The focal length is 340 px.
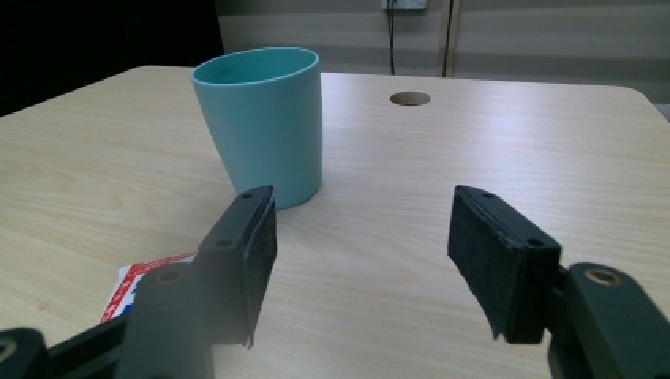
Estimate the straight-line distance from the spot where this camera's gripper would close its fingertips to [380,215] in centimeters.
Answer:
13.8

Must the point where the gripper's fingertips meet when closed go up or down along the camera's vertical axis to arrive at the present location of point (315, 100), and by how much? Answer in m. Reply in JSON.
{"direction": "up", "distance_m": 0.066}

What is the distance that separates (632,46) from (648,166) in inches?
48.10

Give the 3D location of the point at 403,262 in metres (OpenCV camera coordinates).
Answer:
(0.043, 0.045, 0.211)

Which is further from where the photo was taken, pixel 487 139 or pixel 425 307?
pixel 487 139

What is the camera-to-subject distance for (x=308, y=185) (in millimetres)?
261

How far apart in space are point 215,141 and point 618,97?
43.3cm

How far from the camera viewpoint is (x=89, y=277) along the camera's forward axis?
8.63 inches

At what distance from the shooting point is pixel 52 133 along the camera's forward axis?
0.425 m

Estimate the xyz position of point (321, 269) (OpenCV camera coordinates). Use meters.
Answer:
(-0.008, 0.049, 0.212)

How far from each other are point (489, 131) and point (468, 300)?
8.23 inches

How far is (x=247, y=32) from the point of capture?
1604 mm

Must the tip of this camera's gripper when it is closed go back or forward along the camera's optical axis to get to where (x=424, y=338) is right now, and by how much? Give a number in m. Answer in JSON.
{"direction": "forward", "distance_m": 0.058}

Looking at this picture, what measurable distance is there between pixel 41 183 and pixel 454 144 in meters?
0.394

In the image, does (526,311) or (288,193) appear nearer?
(526,311)

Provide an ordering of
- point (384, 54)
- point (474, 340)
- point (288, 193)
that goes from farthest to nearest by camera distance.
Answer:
point (384, 54)
point (288, 193)
point (474, 340)

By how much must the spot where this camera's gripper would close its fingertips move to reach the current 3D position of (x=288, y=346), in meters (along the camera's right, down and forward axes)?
(-0.032, 0.073, 0.060)

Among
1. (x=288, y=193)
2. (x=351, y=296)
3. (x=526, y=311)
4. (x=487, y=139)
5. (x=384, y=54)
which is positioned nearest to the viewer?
(x=526, y=311)

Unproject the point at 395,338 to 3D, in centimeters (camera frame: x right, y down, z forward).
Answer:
(3.1, 7.5, 17.1)

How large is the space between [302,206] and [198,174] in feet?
0.382

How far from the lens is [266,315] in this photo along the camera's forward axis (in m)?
0.187

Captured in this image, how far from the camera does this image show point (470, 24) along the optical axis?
49.91 inches

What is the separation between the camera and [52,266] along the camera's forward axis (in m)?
0.231

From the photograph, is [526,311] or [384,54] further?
[384,54]

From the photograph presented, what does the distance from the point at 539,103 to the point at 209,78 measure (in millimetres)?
349

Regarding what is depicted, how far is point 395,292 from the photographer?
194 mm

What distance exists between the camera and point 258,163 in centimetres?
23.3
